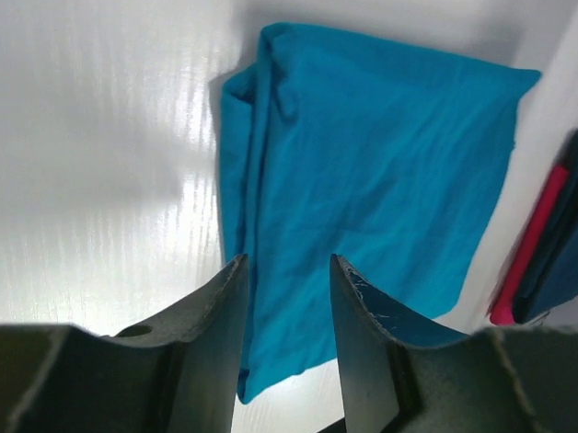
**Question:** Tell me the distance from the viewpoint to pixel (517,234). Round it. Answer in a sentence.
**Answer:** It's 43 cm away.

**Question:** Checking: how far is pixel (202,419) from my camera right now? Round it. Answer in a sentence.
**Answer:** I'd estimate 7 cm.

**Question:** Which one is more distant from the lens: pixel (178,139) or pixel (502,12)? Answer in a sentence.
**Answer:** Pixel (502,12) is deeper.

**Question:** I'm trying to tell which is farther from the camera, pixel (180,204) or pixel (372,252). Tell me briefly.
**Answer:** Pixel (372,252).

**Question:** Can you tell how far pixel (440,108) is from the camera? Round it. Tell me briefly.
**Answer:** Maybe 20 cm.

**Question:** How far are pixel (180,204) and pixel (440,108) from each other? Round it. Answer in a sentence.
**Answer:** My estimate is 15 cm.

